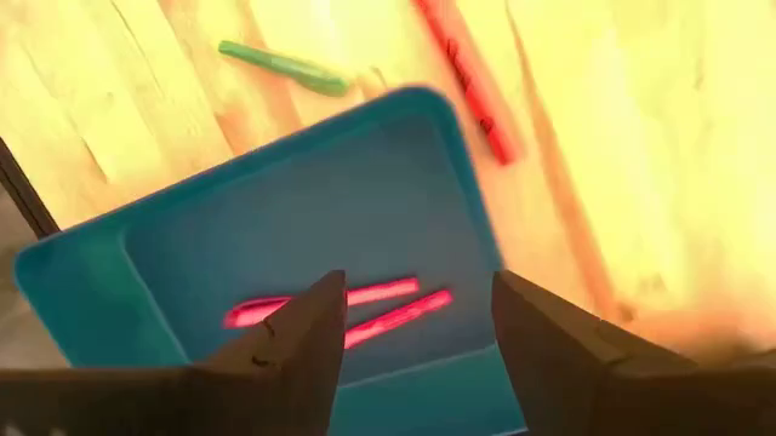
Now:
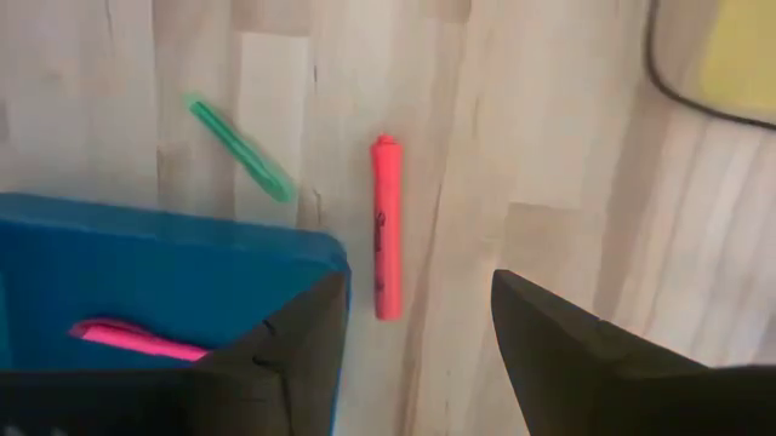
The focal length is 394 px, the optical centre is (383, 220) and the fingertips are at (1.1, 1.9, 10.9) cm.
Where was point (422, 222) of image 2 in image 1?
[500, 40]
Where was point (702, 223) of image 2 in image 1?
out of view
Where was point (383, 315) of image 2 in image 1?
[505, 158]
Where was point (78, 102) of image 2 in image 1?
[134, 108]
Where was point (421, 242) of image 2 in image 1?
[509, 61]
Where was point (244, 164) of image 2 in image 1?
[292, 76]
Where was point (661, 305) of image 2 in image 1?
out of view
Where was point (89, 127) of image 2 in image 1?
[153, 127]
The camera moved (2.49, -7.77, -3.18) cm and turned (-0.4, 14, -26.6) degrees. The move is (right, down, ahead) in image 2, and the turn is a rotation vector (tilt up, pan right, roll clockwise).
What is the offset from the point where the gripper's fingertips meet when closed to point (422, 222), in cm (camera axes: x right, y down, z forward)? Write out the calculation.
Same point in image 1: (500, 40)
Lens distortion: small
Corrected for the turn = (500, 40) rotated by (0.4, -14, 26.6) degrees = (468, 94)
Disparity in y = 94 - 222 = -128 px
Pixels from centre = 94 - 220 = -126 px
Depth = (focal length * move down - pixels from centre * move ahead) / disparity = (394 * (-7.77) - (-126) * (-3.18)) / (-128) = (-3061.38 - 400.68) / (-128) = -3462.06 / (-128) = 27.0 cm
Right of the camera = (x - centre x) * depth / focal length = (422 - 383) * 27.0 / 394 = 2.7 cm
Down from the camera = (y - centre y) * depth / focal length = (222 - 220) * 27.0 / 394 = 0.1 cm
Offset = (right, down, depth) - fingertips = (2.7, 0.1, 27.0) - (1.1, 1.9, 10.9) = (1.6, -1.8, 16.1) cm
Would closing now pinch that exact spot? no
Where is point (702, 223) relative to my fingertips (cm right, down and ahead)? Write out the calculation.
Same point in image 1: out of view, so can't triangulate
Depth by eye: about 26.5 cm
Right of the camera: about 21.8 cm
Down from the camera: about 0.2 cm
Offset = (right, down, depth) - fingertips = (21.8, 0.2, 26.5) - (1.1, 1.9, 10.9) = (20.7, -1.7, 15.6) cm
Would closing now pinch that exact spot? no
